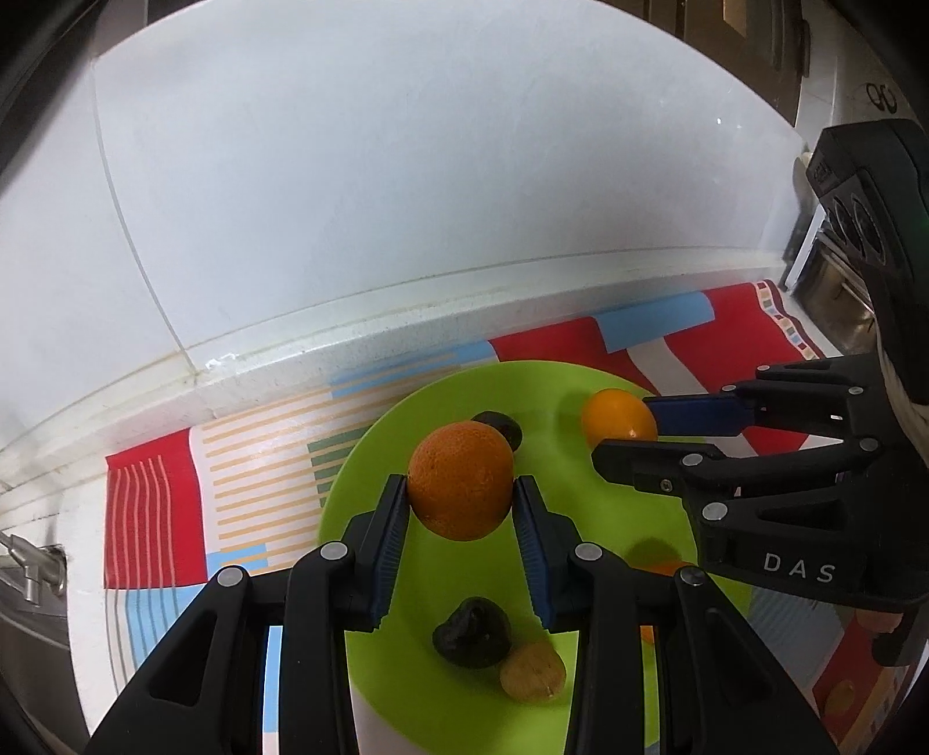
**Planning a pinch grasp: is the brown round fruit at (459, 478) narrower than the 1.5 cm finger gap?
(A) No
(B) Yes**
A

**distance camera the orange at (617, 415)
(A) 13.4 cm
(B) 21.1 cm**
A

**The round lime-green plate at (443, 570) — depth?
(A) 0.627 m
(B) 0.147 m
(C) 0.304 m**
B

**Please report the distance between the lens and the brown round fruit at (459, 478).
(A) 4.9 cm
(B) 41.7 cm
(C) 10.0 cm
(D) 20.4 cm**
C

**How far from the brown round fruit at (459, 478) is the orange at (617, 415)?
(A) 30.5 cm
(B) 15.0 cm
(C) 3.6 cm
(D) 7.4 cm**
D

